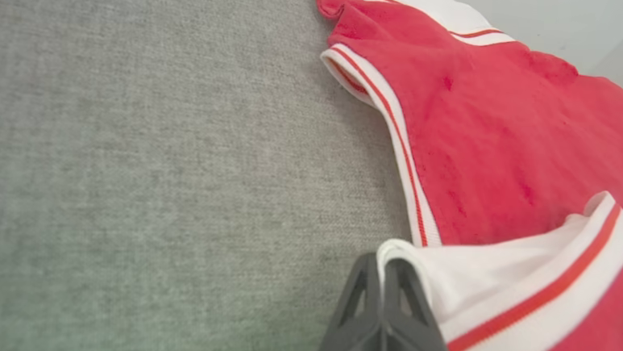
From the viewpoint of this photo, the surface at (122, 131) is 12.3 cm away.
The camera depth at the surface at (47, 90) is 12.4 cm.
Relative to the camera, the surface at (158, 206) sits at a depth of 11.2 cm.
From where the picture was taken, the surface at (122, 89) is about 13.2 cm away.
The 3D distance between the surface at (158, 206) and the surface at (47, 90) comes to 4.8 cm.
Depth-wise, the surface at (105, 12) exceeds the surface at (282, 271) by 4.1 cm.
The surface at (259, 237) is at a depth of 11.4 cm.
